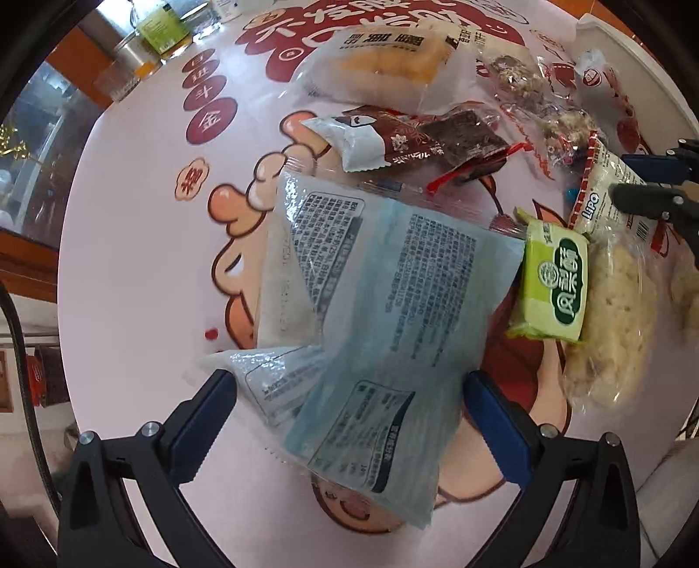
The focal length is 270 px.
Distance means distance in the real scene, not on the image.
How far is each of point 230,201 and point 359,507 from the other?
0.659 feet

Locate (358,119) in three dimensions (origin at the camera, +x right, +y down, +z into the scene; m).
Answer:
(0.006, -0.096, 0.124)

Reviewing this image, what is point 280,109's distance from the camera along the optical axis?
0.17 meters

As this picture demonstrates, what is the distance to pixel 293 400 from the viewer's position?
0.301ft

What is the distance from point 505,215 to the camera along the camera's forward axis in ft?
0.42

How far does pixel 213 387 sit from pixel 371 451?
65 millimetres

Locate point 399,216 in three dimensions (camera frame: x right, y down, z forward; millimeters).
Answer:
(20, -31, 100)

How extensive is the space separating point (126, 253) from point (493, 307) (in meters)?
0.26

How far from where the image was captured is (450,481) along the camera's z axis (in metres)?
0.11

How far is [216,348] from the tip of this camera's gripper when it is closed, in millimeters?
77

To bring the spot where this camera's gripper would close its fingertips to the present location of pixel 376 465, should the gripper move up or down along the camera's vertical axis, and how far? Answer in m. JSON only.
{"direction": "down", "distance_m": 0.029}

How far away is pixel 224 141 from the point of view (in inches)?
6.63

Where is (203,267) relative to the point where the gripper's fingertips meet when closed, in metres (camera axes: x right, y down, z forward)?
(-0.090, -0.053, 0.021)

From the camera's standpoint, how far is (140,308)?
15.7cm

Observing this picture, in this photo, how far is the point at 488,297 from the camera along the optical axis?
9.8cm

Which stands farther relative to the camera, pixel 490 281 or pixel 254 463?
pixel 254 463

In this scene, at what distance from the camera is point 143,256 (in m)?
0.16

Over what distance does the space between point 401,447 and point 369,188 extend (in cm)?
12.9

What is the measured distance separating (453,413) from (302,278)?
8.5 centimetres

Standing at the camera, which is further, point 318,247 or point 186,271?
point 186,271

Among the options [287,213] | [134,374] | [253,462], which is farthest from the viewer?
[134,374]

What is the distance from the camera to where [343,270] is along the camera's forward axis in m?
0.10

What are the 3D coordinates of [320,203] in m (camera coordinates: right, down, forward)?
(-0.011, -0.038, 0.106)

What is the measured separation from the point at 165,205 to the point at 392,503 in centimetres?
24.2

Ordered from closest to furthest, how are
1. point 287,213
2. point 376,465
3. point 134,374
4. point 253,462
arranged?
point 376,465 → point 287,213 → point 253,462 → point 134,374

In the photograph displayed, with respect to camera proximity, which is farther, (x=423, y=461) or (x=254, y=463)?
(x=254, y=463)

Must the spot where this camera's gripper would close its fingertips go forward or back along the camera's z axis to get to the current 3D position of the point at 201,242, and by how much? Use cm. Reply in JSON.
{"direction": "forward", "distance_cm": 2.4}
